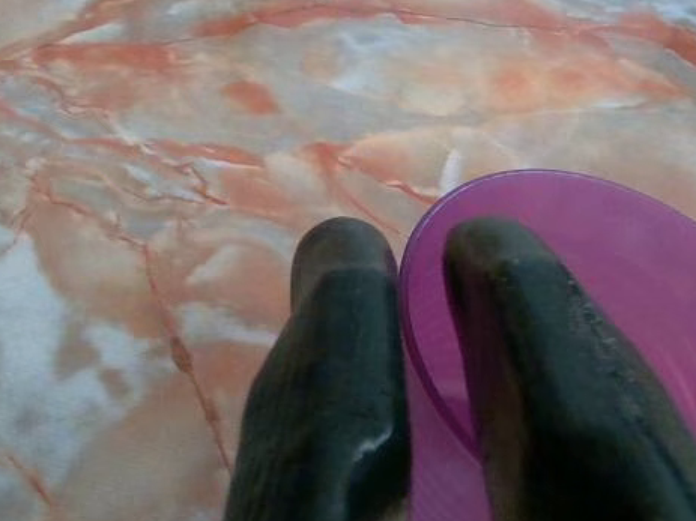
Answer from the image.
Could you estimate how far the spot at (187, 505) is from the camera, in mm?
150mm

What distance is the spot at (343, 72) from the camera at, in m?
0.279m

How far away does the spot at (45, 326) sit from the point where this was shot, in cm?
17.3cm

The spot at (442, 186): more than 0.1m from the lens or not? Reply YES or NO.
YES

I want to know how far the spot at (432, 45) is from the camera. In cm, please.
30.7cm

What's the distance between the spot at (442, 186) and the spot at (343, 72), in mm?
80mm

